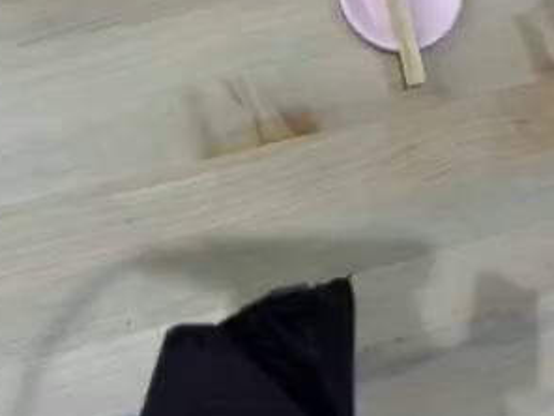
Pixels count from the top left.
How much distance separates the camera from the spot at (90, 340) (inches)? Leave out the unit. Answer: 16.2
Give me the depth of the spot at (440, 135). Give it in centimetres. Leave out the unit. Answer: 43.1
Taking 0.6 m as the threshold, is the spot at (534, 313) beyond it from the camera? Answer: Nope.
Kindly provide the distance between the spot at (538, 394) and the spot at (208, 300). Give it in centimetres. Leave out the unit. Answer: 21.5
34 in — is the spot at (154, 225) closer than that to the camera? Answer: Yep.
